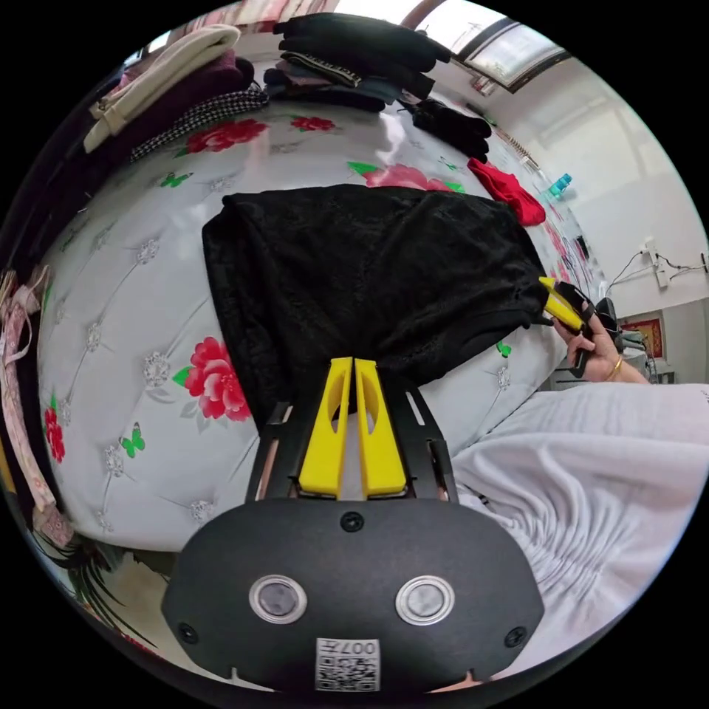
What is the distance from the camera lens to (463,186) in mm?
294

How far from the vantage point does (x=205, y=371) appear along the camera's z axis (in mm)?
149

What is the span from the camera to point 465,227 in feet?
0.780

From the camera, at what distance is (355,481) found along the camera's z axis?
0.169 meters

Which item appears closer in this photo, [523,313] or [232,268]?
[232,268]

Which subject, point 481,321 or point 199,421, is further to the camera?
point 481,321

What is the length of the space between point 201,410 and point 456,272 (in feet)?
0.991

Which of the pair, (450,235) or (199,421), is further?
(450,235)

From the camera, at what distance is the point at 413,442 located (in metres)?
0.074

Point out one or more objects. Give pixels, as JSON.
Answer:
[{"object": "bed", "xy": [141, 310]}]

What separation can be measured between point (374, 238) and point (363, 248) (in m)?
0.019

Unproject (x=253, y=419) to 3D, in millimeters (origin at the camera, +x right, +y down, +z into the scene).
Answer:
(-85, 49, 156)

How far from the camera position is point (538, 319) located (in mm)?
269

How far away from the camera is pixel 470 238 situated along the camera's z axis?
0.236 metres

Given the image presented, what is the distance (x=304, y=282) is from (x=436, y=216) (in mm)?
200

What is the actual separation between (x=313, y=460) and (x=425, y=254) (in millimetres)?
233

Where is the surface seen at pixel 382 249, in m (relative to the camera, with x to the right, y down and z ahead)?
(0.028, -0.115, 0.201)

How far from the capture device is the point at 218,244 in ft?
0.510
